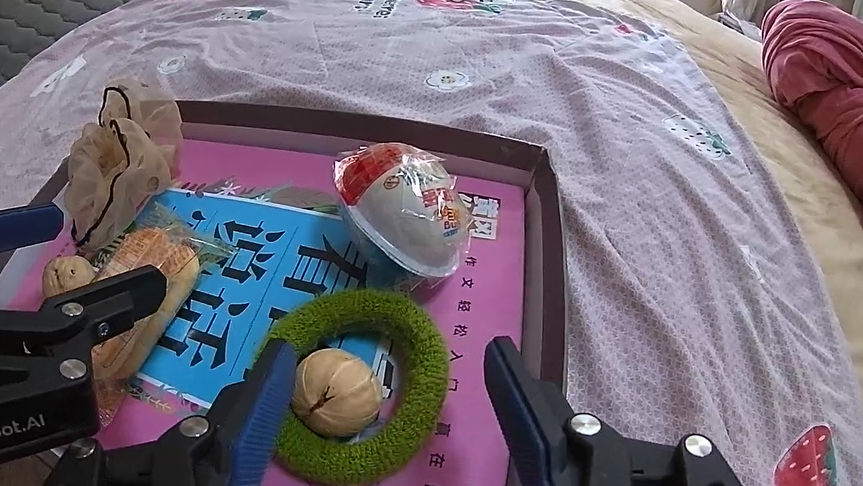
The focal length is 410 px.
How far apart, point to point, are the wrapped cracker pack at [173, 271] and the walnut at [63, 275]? It comes to 0.067 meters.
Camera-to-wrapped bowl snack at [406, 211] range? The depth is 0.162 meters.
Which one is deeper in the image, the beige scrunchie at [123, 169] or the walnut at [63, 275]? Farther: the beige scrunchie
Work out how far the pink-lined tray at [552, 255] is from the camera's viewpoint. The camera is 0.175 meters from the pink-lined tray at [552, 255].
